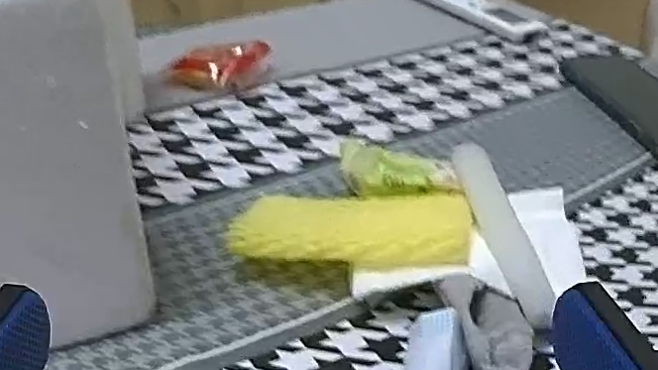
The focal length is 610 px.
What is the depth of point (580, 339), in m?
0.096
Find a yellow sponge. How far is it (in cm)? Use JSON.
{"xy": [355, 228], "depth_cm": 27.9}
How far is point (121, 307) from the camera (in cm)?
25.1
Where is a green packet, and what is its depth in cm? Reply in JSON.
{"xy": [384, 171], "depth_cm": 31.6}
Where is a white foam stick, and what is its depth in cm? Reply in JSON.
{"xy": [503, 228], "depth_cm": 26.9}
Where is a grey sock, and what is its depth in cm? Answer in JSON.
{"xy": [493, 332], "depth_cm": 22.6}
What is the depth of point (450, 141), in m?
0.409
